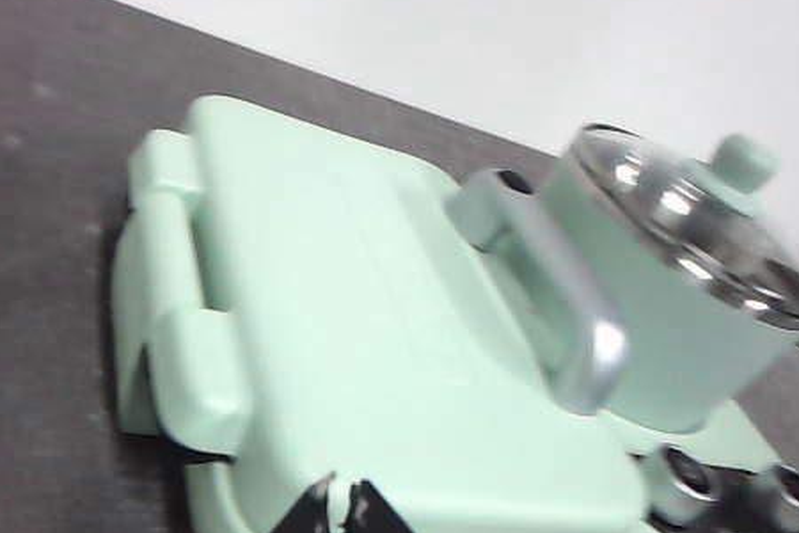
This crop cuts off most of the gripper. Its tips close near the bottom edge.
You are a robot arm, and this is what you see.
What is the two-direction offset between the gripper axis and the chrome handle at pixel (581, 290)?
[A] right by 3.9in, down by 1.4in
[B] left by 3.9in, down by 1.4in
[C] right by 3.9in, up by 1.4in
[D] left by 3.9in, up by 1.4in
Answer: [A] right by 3.9in, down by 1.4in
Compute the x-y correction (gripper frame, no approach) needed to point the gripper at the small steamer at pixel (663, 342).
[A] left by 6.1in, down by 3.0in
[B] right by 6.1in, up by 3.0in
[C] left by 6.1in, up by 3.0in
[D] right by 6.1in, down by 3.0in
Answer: [D] right by 6.1in, down by 3.0in
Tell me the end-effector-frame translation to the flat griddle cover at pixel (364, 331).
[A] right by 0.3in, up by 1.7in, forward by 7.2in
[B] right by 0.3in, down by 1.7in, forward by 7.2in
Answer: [B] right by 0.3in, down by 1.7in, forward by 7.2in
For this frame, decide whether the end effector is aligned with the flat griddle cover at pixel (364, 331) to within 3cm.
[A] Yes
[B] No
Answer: [B] No
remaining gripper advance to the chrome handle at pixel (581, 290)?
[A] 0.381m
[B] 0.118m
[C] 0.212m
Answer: [C] 0.212m
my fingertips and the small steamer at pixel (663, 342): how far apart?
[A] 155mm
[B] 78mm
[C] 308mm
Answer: [C] 308mm
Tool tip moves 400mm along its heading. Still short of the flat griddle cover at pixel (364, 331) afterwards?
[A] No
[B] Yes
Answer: [A] No
